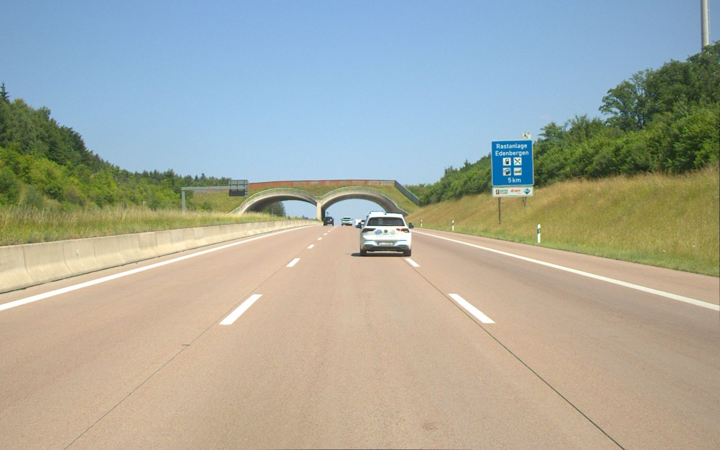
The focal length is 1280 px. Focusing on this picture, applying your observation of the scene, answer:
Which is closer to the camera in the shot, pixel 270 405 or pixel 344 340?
pixel 270 405

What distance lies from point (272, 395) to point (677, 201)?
172 feet

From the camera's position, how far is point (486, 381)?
37.3ft

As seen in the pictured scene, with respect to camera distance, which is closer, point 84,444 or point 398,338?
point 84,444

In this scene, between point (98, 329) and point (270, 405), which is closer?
point (270, 405)

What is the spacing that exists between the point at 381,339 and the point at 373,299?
22.1 feet

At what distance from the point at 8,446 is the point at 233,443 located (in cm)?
143

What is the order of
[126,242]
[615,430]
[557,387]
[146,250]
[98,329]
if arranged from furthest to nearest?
[146,250], [126,242], [98,329], [557,387], [615,430]

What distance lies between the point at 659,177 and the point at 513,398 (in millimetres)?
62088

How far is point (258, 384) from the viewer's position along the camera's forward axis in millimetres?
11118

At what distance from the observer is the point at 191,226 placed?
49.9 metres

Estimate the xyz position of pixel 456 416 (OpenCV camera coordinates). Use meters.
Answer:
(0.73, 1.43, 9.46)

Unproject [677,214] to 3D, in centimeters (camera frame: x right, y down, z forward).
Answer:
(1393, -27, 5596)

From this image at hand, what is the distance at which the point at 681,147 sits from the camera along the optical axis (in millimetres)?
79238

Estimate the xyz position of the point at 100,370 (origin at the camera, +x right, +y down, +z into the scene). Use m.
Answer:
(-2.40, 1.39, 11.99)

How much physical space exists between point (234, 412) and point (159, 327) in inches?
276

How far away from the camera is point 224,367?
1224 cm

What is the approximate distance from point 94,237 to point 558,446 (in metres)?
24.6

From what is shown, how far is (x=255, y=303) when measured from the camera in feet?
67.2

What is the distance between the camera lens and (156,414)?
9.44 m

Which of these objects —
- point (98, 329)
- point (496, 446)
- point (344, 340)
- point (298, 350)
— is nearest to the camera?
point (496, 446)

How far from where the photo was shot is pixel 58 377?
452 inches

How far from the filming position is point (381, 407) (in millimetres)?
9910
